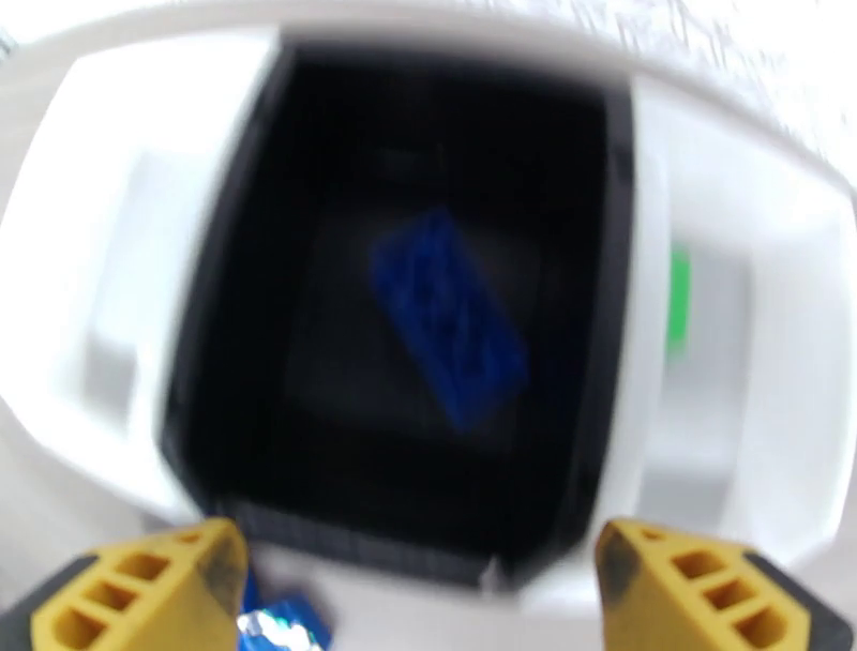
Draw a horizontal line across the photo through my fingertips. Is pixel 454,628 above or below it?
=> Below
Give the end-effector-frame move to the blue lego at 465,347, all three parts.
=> Right by 0.5 in / up by 0.2 in / forward by 3.3 in
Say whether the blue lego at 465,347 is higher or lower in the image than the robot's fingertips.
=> Higher
